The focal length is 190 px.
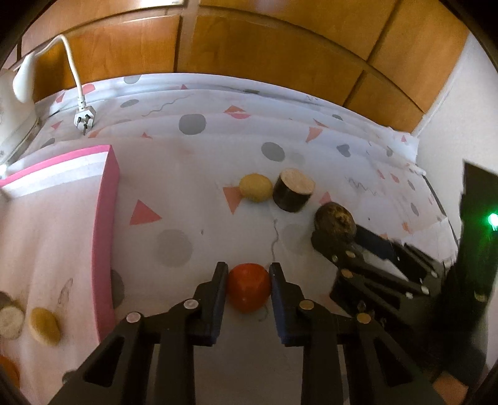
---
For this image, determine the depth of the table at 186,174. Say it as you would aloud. sixteen centimetres
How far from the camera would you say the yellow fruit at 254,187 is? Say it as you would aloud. fifteen centimetres
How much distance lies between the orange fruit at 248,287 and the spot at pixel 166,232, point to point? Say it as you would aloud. seven centimetres
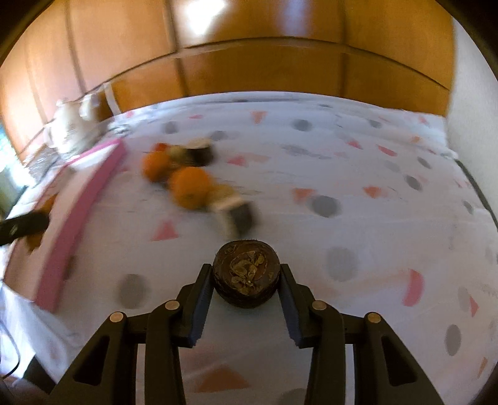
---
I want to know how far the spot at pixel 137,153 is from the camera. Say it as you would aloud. twenty-eight centimetres
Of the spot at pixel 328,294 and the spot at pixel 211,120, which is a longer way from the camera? the spot at pixel 211,120
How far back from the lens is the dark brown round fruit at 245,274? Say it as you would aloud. ten centimetres
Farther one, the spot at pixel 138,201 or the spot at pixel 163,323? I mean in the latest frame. the spot at pixel 138,201
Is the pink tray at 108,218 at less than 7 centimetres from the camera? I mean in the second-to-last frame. no
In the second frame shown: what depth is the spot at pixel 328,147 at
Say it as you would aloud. twenty-four centimetres
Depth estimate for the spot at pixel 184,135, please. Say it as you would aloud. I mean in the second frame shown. twenty-nine centimetres
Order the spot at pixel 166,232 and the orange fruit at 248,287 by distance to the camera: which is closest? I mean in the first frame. the orange fruit at 248,287
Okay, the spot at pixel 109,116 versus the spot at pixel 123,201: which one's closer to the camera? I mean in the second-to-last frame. the spot at pixel 123,201
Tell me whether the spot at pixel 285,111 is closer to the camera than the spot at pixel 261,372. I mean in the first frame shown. no
